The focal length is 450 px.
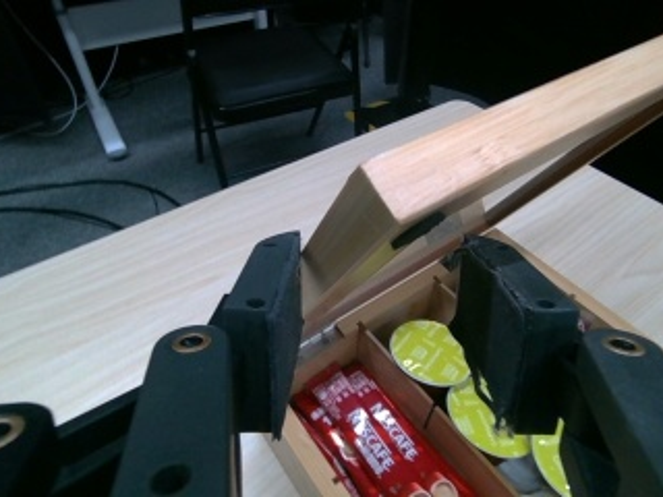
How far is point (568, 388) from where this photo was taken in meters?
0.07

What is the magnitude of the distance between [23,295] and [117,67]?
6.625 feet

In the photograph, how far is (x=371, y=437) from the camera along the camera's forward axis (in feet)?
0.86

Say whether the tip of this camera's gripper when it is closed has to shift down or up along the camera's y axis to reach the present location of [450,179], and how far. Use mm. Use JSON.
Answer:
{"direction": "up", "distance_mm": 20}

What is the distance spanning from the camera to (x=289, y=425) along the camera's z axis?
0.817 ft

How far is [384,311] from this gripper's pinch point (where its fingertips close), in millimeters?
195

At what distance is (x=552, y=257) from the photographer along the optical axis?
442mm

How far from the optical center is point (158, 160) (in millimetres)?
1646

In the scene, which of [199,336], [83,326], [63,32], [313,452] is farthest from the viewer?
[63,32]

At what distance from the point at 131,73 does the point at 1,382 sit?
213.9cm

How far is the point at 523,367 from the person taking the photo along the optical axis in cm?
7.4

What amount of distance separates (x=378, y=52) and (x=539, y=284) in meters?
2.44

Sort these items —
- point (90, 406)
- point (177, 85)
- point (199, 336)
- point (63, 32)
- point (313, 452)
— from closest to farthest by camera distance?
point (199, 336) → point (313, 452) → point (90, 406) → point (63, 32) → point (177, 85)

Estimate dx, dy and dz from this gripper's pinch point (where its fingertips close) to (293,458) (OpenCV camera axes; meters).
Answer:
(-0.034, 0.110, 0.139)

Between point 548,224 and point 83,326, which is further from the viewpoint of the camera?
point 548,224

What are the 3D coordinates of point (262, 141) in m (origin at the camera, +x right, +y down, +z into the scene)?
(-0.266, -0.410, 1.737)

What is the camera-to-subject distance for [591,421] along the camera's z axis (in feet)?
0.21

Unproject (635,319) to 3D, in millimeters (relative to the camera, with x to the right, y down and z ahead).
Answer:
(269, 63, 389)

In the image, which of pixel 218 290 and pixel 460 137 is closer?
pixel 460 137

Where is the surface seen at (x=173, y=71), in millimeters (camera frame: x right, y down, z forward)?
(-760, -850, 2172)

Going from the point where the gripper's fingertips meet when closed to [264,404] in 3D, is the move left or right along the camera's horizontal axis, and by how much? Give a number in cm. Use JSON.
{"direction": "left", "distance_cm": 2.4}

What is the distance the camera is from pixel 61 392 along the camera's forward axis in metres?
0.34

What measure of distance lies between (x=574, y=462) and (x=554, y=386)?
0.01m

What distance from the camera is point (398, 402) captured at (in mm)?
291

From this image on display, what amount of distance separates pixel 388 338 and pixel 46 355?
0.894 feet

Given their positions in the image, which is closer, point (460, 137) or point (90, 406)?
point (460, 137)

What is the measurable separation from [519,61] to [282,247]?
1337 millimetres
